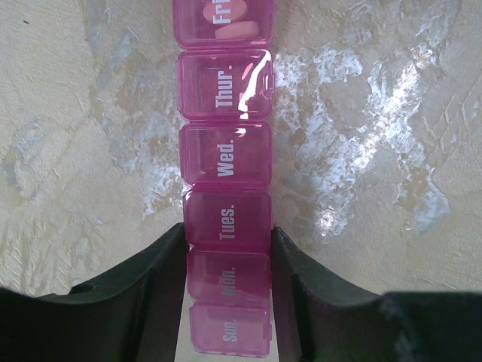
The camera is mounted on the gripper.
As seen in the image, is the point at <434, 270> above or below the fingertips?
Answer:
below
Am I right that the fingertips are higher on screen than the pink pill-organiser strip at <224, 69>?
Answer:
no
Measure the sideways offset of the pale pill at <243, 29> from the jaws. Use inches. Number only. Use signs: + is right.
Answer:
+0.3
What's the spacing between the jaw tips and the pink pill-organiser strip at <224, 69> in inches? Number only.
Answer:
3.0
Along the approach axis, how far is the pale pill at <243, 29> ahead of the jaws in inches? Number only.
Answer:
1.7
